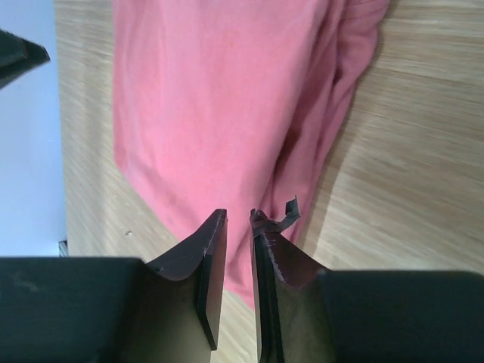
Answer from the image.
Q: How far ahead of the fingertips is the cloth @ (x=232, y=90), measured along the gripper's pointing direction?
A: Approx. 6.2 cm.
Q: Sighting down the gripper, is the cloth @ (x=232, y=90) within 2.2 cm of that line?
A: Nope
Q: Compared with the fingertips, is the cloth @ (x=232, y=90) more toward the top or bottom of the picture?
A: Top.
